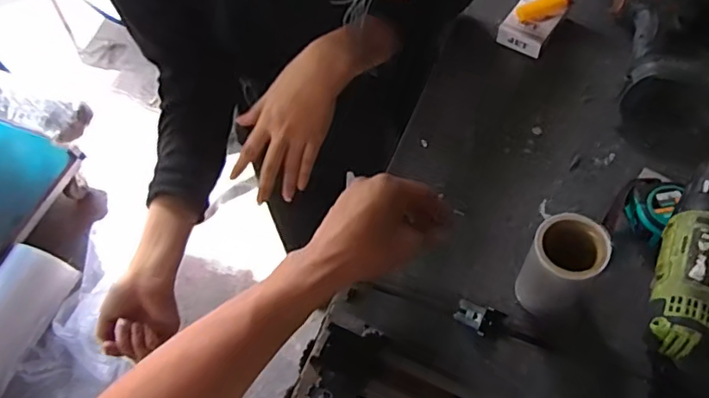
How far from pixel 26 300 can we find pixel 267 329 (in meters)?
1.83

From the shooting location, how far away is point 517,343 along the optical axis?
50.6 centimetres

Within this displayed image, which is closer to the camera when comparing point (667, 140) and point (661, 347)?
point (661, 347)

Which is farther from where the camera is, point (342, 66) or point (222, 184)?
point (222, 184)

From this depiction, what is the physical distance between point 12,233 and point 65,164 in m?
0.32

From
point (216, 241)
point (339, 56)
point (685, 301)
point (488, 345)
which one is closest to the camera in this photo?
point (685, 301)

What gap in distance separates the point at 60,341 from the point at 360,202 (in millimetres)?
1768

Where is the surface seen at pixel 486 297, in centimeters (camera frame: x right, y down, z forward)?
(13.4, 10.0, 54.1)

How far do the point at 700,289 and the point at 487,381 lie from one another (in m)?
0.20

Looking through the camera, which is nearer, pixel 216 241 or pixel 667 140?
pixel 667 140

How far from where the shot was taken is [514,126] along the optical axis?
64.4 centimetres

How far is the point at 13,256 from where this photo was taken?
1.93 metres

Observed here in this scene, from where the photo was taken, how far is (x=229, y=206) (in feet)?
6.97

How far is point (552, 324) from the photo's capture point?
1.642ft

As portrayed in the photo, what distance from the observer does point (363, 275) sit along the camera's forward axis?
451 millimetres

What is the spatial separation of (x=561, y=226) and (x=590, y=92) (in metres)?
0.29

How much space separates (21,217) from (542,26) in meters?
1.99

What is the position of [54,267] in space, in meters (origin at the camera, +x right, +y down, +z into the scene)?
(-1.033, 0.241, 1.935)

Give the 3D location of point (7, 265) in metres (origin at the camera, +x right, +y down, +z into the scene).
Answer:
(-1.185, 0.233, 1.924)

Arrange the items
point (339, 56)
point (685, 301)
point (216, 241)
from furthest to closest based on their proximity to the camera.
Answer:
point (216, 241) > point (339, 56) > point (685, 301)

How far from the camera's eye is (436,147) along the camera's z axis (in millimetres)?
630

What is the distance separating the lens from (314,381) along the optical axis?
51.4 cm

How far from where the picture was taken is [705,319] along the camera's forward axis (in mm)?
385
